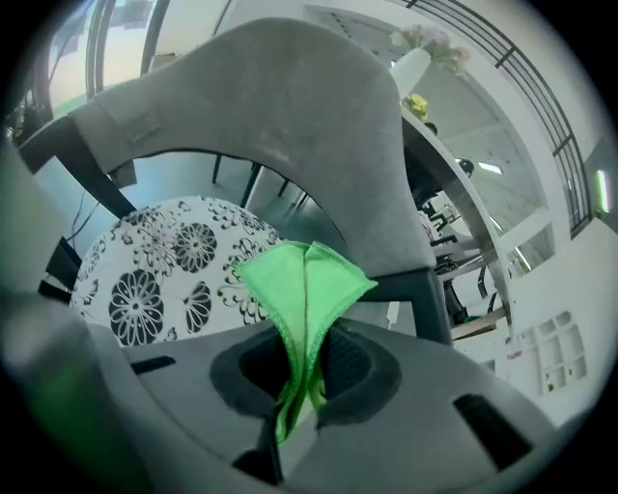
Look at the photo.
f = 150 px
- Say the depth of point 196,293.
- 17.2 cm from the camera.
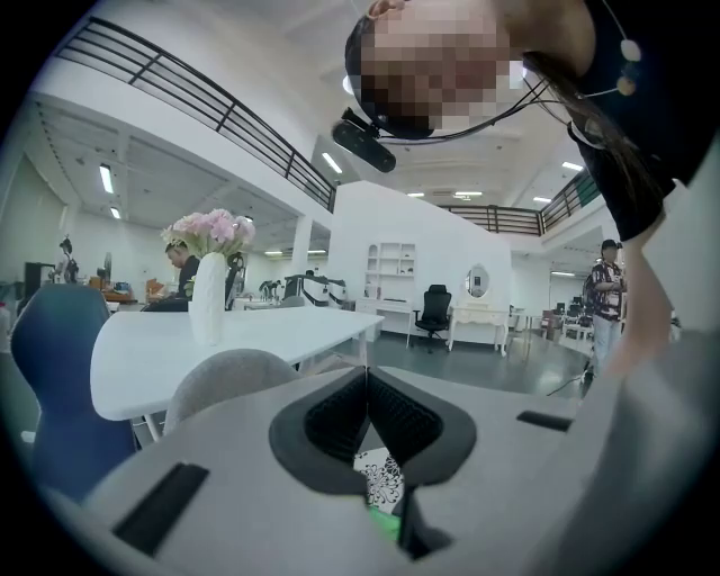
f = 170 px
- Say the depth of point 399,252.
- 314.8 cm from the camera.
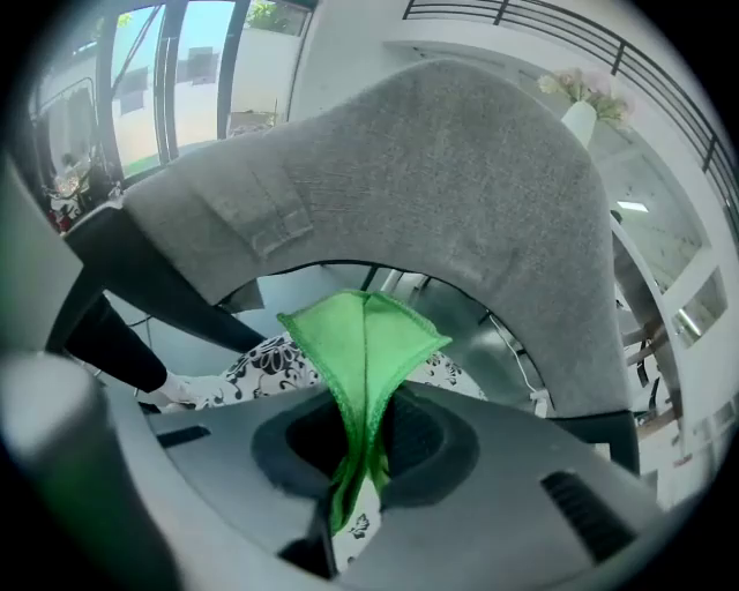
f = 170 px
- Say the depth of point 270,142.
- 12.0 cm from the camera.
